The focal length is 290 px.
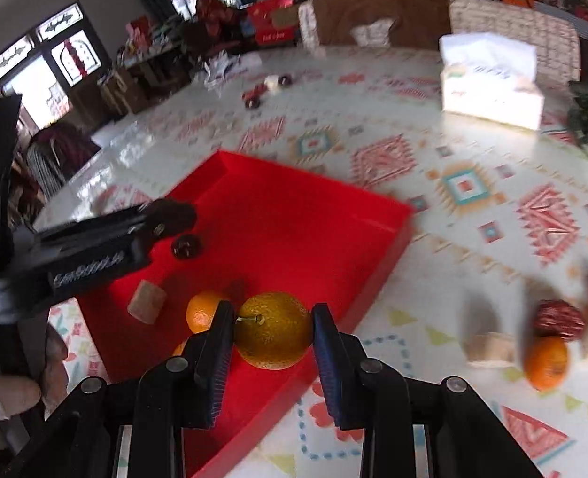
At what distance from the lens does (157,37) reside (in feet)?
9.257

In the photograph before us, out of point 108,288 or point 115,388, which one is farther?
point 108,288

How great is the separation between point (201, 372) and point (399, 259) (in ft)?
0.566

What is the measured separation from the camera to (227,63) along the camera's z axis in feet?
2.322

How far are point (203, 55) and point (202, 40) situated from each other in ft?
0.749

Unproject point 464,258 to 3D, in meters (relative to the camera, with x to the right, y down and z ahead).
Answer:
(0.131, 0.015, 0.193)

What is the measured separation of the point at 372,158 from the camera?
0.961 ft

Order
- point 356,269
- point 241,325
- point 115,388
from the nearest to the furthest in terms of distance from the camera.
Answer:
1. point 115,388
2. point 241,325
3. point 356,269

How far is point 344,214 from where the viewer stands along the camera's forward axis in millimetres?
248

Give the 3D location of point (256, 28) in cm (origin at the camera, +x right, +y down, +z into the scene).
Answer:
(-31.6, -202.8, 223.2)

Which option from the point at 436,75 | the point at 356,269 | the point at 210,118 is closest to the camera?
the point at 356,269

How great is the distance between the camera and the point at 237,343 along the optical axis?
108mm

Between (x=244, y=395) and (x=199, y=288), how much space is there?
0.104 meters

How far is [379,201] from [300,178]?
0.080 m

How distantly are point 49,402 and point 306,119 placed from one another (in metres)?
0.420

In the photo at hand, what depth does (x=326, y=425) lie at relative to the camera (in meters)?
0.149

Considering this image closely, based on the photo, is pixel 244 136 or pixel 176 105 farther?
pixel 176 105

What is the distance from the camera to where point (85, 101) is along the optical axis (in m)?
3.403

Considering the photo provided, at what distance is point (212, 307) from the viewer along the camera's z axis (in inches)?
7.19

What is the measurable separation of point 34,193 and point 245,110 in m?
3.494

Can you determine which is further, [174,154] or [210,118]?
[210,118]

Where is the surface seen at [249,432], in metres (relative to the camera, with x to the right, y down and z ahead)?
(-0.022, 0.107, 0.132)

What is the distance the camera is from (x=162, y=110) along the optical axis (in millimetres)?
646
